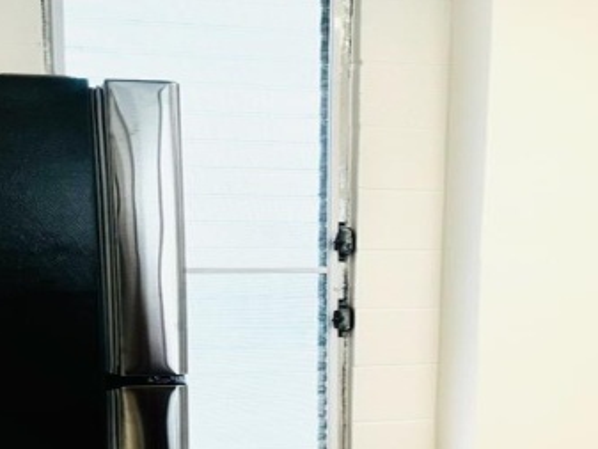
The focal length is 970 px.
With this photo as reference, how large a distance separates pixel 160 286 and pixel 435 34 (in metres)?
1.45

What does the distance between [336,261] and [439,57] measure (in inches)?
28.5

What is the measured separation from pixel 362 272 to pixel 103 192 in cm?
122

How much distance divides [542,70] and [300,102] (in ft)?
2.50

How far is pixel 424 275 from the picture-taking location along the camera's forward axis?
312cm

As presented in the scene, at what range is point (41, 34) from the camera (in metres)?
2.90

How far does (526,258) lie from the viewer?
289 cm

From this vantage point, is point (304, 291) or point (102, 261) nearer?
point (102, 261)

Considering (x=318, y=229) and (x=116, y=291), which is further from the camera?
(x=318, y=229)

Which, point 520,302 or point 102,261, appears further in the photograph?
point 520,302

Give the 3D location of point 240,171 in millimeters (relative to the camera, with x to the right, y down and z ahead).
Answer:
(-179, -162, 3095)

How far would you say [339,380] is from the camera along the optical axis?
3.15m

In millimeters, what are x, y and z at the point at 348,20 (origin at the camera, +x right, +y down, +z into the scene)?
(162, -637, 3125)

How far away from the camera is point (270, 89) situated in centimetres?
312

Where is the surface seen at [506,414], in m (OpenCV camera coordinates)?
(0.64, 0.58, 2.90)

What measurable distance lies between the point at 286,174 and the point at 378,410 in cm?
82

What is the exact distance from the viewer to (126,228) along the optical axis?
2.06 meters

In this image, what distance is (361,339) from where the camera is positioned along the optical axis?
3.09m

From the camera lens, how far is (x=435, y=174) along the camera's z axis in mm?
3108

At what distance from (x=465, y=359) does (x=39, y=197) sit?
1.49 meters

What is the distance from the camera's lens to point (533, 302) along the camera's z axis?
9.52 ft
